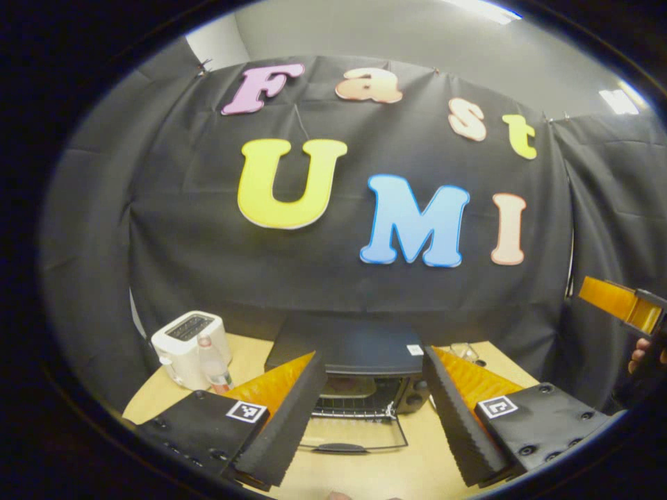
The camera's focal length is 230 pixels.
Which lies at a shorter distance from the camera: the oven at pixel <356, 371> or pixel <518, 230>?
=> the oven at pixel <356, 371>
What depth would a depth sensor at the camera report for pixel <280, 335>?
=> 18.3 inches
which of pixel <309, 203> and pixel <326, 394> does the camera see from farther away
=> pixel <309, 203>
Compute the depth of pixel <254, 222> in camera coordinates.
=> 26.3 inches
Tell me if pixel <237, 184> is beyond 20 inches from the camera.
=> yes
